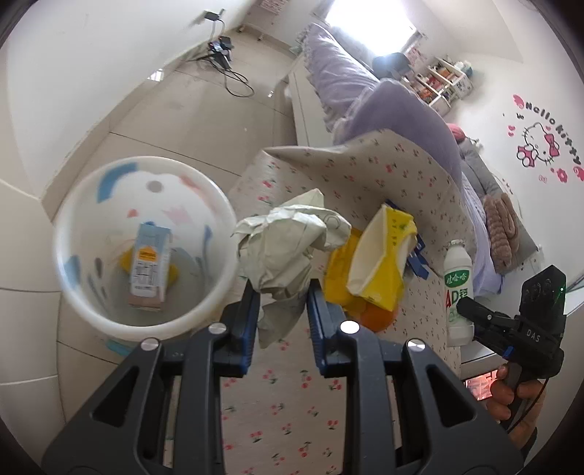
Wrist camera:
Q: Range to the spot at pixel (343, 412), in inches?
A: 6.8 inches
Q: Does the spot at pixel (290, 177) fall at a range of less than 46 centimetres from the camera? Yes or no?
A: Yes
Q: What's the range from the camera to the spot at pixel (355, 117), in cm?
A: 32.1 centimetres
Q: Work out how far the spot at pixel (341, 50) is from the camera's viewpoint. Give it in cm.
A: 86.2 centimetres
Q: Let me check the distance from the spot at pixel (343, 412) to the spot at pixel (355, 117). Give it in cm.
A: 40.7 centimetres
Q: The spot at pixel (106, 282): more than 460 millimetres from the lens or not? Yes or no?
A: No
